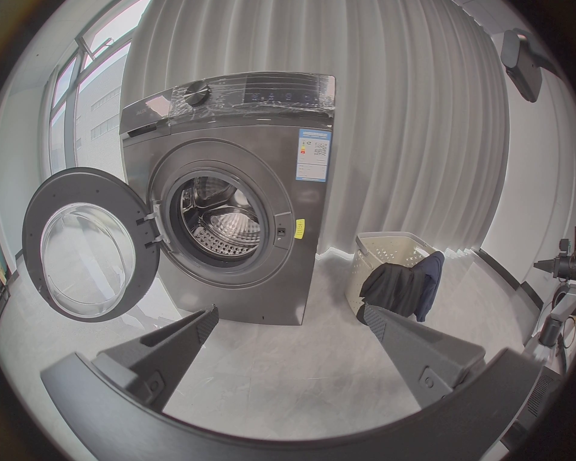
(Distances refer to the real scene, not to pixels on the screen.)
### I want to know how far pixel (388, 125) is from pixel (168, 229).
Approximately 1200 mm

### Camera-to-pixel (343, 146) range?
Approximately 778 mm

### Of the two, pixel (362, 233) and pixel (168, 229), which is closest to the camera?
Pixel (168, 229)

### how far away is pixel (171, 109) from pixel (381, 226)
Approximately 1190 mm

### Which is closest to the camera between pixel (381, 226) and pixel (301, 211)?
Pixel (301, 211)

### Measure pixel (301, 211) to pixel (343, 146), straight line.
Approximately 641 mm

